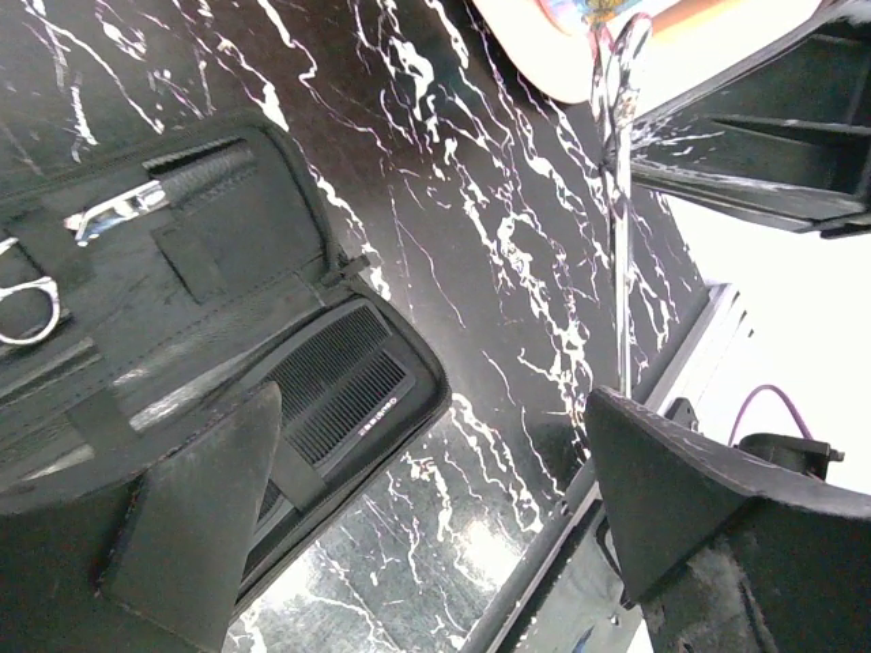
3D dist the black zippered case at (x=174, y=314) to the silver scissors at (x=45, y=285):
5.4 centimeters
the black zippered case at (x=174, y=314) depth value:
26.3 centimeters
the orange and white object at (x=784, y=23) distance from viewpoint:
50.2 centimeters
